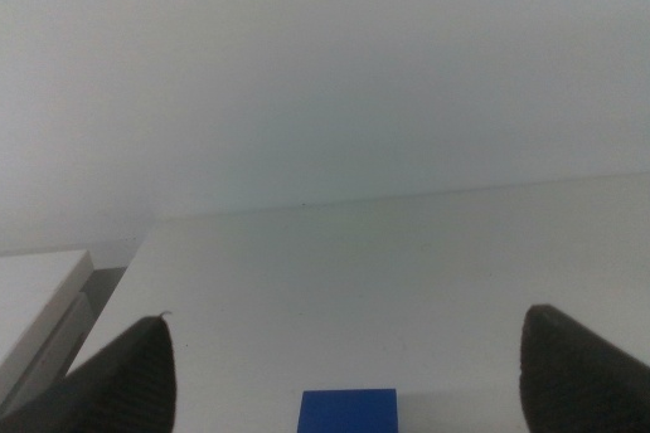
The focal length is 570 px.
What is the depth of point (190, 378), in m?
0.41
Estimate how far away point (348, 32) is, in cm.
56.3
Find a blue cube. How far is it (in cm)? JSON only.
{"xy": [338, 412], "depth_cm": 29.2}
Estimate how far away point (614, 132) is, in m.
0.61
